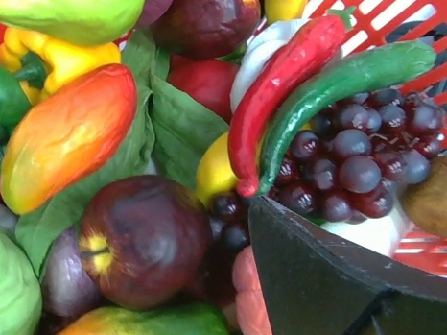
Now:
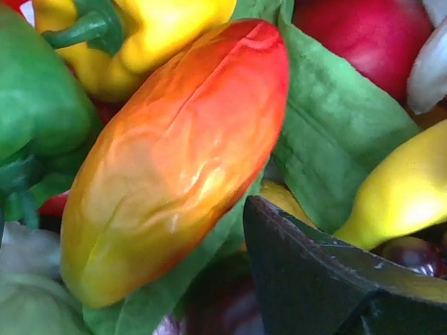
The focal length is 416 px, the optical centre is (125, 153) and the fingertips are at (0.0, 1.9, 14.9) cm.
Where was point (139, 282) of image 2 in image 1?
[48, 191]
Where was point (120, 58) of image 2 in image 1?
[44, 88]
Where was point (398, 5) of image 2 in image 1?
[225, 66]
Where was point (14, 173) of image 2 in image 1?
out of view
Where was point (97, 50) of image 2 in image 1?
[33, 87]
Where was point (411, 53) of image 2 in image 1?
[230, 91]
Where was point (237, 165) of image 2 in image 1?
[94, 125]
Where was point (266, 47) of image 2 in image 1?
[116, 74]
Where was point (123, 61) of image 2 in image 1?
[45, 89]
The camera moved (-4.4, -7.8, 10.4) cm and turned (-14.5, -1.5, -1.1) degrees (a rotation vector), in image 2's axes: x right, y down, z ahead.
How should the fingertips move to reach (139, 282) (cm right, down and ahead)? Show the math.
In image 1: (48, 191)
Lens distortion: small
Without the rotation = (48, 191) rotated by (14.5, 1.5, 1.1) degrees = (59, 84)
Shift in y = 84 - 282 = -198 px
Pixels from centre = 84 - 153 = -69 px
Depth = (focal length · move down - pixels from centre · move ahead) / shift = (416 · (-7.8) - (-69) · 10.4) / (-198) = (-3244.8 - (-717.6)) / (-198) = -2527.2 / (-198) = 12.8 cm
Right of the camera = (x - centre x) · depth / focal length = (139 - 125) · 12.8 / 416 = 0.4 cm
Down from the camera = (y - centre y) · depth / focal length = (282 - 153) · 12.8 / 416 = 4.0 cm
Offset = (right, down, depth) - fingertips = (0.4, 4.0, 12.8) - (0.0, 1.9, 14.9) = (0.4, 2.1, -2.1) cm
Would closing now pinch that exact spot? maybe
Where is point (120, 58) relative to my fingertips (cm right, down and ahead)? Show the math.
In image 1: (44, 88)
Lens distortion: small
Without the rotation = (44, 88) rotated by (14.5, 1.5, 1.1) degrees = (52, -28)
Shift in y = -28 - 58 = -86 px
Pixels from centre = -28 - 153 = -181 px
Depth = (focal length · move down - pixels from centre · move ahead) / shift = (416 · (-7.8) - (-181) · 10.4) / (-86) = (-3244.8 - (-1882.4)) / (-86) = -1362.4 / (-86) = 15.8 cm
Right of the camera = (x - centre x) · depth / focal length = (120 - 125) · 15.8 / 416 = -0.2 cm
Down from the camera = (y - centre y) · depth / focal length = (58 - 153) · 15.8 / 416 = -3.6 cm
Offset = (right, down, depth) - fingertips = (-0.2, -3.6, 15.8) - (0.0, 1.9, 14.9) = (-0.2, -5.5, 0.9) cm
Would closing now pinch that exact spot? no
